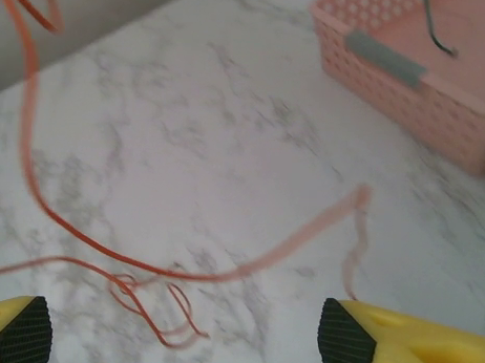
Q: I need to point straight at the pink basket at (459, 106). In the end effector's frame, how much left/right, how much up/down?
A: right: 197 mm / down: 22 mm
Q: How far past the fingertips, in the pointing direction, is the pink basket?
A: around 216 mm
